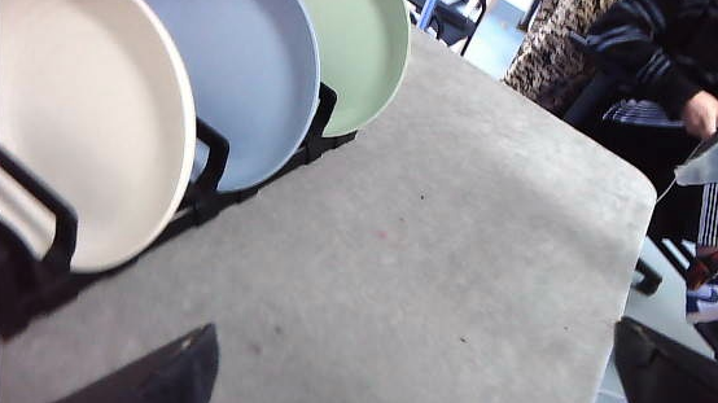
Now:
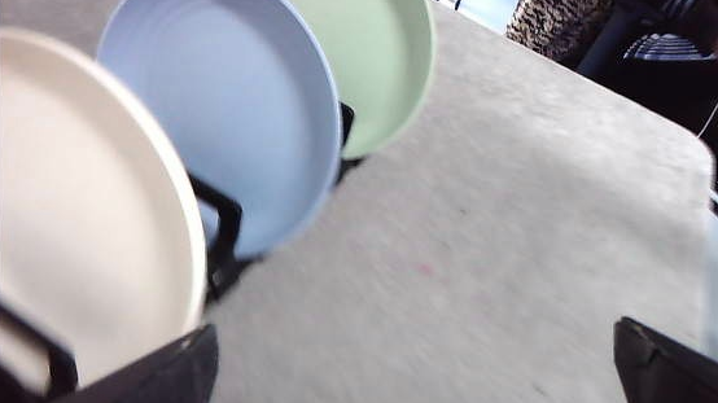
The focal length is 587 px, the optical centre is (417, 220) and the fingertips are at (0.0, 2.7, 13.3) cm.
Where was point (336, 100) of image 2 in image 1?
[318, 72]
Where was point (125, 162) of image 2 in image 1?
[143, 79]
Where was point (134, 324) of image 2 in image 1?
[126, 214]
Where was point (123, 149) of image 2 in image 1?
[144, 68]
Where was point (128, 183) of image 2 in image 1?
[143, 96]
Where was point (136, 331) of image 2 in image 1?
[126, 220]
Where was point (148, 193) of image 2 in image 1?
[157, 105]
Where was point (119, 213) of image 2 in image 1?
[130, 120]
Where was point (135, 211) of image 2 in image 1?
[143, 120]
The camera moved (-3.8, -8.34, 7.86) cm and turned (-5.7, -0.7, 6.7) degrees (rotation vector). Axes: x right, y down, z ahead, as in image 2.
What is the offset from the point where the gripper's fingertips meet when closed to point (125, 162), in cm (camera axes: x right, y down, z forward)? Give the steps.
Same point in image 1: (143, 79)
Lens distortion: small
Corrected for the turn = (143, 79) rotated by (5.7, 0.7, -6.7) degrees = (126, 50)
Shift in y = 50 - 162 = -112 px
Pixels from centre = 50 - 220 = -170 px
Depth = (focal length * move down - pixels from centre * move ahead) / shift = (587 * (-8.34) - (-170) * 7.86) / (-112) = (-4895.58 - (-1336.2)) / (-112) = -3559.38 / (-112) = 31.8 cm
Right of the camera = (x - centre x) * depth / focal length = (125 - 417) * 31.8 / 587 = -15.8 cm
Down from the camera = (y - centre y) * depth / focal length = (162 - 220) * 31.8 / 587 = -3.1 cm
Offset = (right, down, depth) - fingertips = (-15.8, -3.1, 31.8) - (0.0, 2.7, 13.3) = (-15.8, -5.8, 18.5) cm
If I closed now, would that point be between the fingertips? no
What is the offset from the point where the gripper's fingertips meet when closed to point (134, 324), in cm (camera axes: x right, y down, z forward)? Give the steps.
Same point in image 1: (126, 214)
Lens distortion: small
Corrected for the turn = (126, 214) rotated by (5.7, 0.7, -6.7) degrees = (132, 189)
Shift in y = 189 - 324 = -135 px
Pixels from centre = 189 - 220 = -31 px
Depth = (focal length * move down - pixels from centre * move ahead) / shift = (587 * (-8.34) - (-31) * 7.86) / (-135) = (-4895.58 - (-243.66)) / (-135) = -4651.92 / (-135) = 34.5 cm
Right of the camera = (x - centre x) * depth / focal length = (134 - 417) * 34.5 / 587 = -16.6 cm
Down from the camera = (y - centre y) * depth / focal length = (324 - 220) * 34.5 / 587 = 6.1 cm
Offset = (right, down, depth) - fingertips = (-16.6, 6.1, 34.5) - (0.0, 2.7, 13.3) = (-16.6, 3.4, 21.2) cm
If I closed now, would that point be between the fingertips? no
